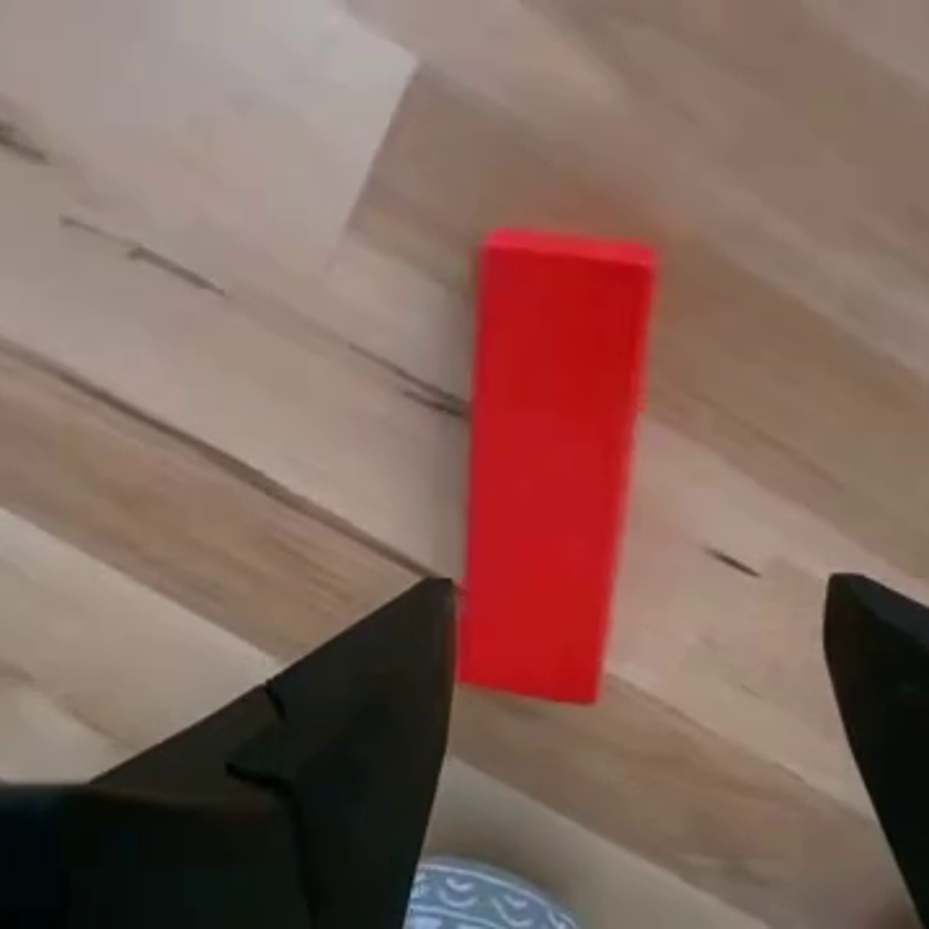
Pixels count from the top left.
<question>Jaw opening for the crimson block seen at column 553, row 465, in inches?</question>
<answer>1.2</answer>
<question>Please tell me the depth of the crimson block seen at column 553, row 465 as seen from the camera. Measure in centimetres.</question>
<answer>15.0</answer>
